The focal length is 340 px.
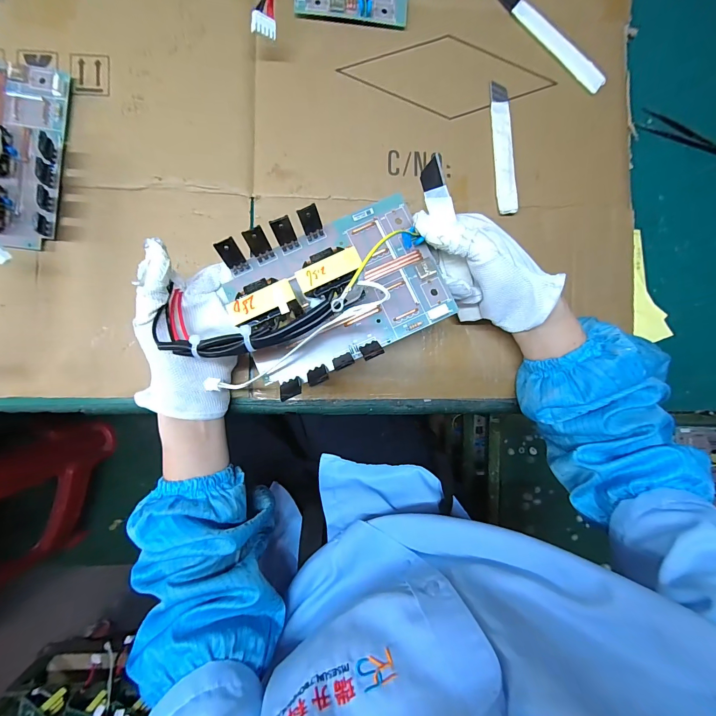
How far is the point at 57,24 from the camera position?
1.060 feet

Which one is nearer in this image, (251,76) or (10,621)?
(251,76)

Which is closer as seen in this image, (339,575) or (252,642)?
(252,642)

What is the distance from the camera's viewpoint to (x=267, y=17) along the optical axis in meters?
0.301

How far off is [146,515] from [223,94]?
0.394 m

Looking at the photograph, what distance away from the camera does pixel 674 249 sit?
37.5 cm

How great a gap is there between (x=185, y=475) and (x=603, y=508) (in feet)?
1.278

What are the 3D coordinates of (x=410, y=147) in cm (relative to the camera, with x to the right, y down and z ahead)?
(5.3, -21.6, 34.5)

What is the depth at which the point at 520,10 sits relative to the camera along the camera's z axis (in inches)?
14.08

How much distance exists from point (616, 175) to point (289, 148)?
350 mm

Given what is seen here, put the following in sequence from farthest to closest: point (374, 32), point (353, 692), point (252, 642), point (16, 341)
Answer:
point (374, 32) → point (16, 341) → point (252, 642) → point (353, 692)

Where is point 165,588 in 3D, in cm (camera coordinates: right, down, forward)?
(-15.5, 18.5, 27.0)

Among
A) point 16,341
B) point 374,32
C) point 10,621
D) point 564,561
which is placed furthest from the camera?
point 10,621

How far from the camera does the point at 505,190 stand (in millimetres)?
346

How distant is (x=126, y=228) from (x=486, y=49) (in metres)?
0.411

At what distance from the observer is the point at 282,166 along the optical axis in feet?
1.102

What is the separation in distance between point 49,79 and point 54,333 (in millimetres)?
236

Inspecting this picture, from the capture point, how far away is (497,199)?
0.347 meters

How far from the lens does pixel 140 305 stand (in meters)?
0.243

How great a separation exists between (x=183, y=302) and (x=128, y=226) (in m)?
0.123

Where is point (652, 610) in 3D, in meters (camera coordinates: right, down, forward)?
(0.168, 0.144, 0.191)

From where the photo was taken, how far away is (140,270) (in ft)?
0.774
